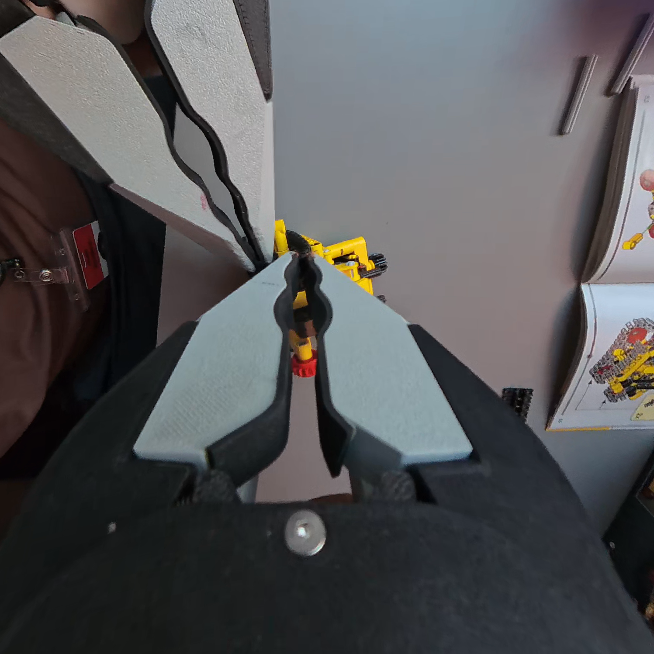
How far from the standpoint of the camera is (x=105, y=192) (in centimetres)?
32.7

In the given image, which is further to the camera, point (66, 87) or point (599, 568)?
point (66, 87)

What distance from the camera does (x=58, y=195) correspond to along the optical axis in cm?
27.4

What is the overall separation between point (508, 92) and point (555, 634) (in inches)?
9.32

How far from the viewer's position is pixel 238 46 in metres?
0.097

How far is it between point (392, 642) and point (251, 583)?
0.058 feet

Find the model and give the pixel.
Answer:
(347, 257)

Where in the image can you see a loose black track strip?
[517,402]

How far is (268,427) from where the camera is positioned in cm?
7.2

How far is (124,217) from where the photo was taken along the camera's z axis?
13.35 inches

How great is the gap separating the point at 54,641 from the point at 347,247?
183mm

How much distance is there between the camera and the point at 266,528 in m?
0.053

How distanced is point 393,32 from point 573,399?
0.269m

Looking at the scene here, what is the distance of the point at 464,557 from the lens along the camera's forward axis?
0.053 metres

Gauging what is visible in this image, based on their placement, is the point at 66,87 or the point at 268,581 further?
the point at 66,87

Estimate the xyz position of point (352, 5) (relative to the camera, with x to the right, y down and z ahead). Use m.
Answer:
(0.013, -0.172, 0.170)

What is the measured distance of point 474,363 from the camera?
0.873 feet

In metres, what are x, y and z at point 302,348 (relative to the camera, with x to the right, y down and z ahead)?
(-0.013, 0.008, 0.172)
